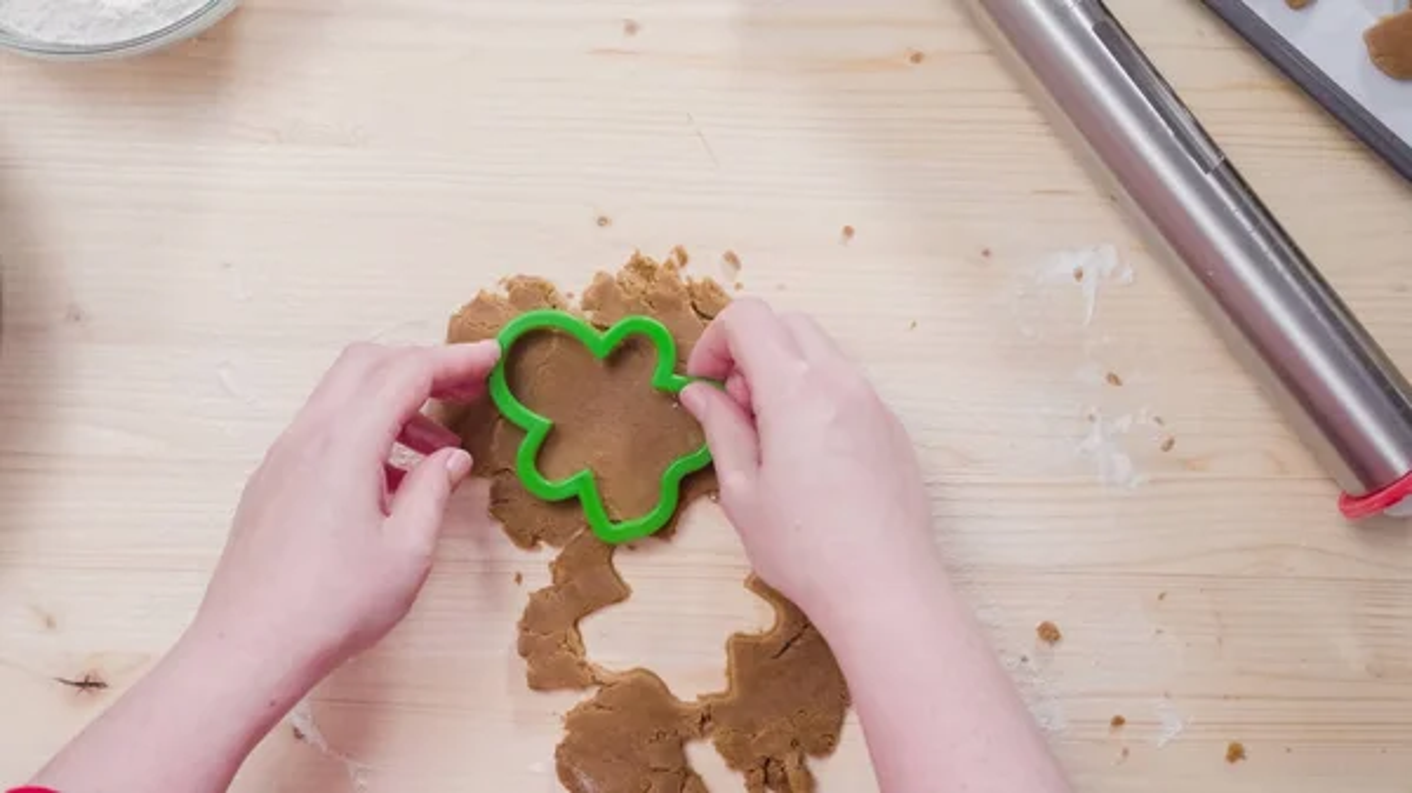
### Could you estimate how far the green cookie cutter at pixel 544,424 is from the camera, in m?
About 0.85 m.

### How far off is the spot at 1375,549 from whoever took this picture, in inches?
It's about 34 in away.

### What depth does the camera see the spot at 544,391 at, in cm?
It's roughly 86 cm from the lens.

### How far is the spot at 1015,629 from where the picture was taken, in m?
0.87 m from the camera.

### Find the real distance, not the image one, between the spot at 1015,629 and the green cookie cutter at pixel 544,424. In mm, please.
approx 214 mm

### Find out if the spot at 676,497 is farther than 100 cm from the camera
no

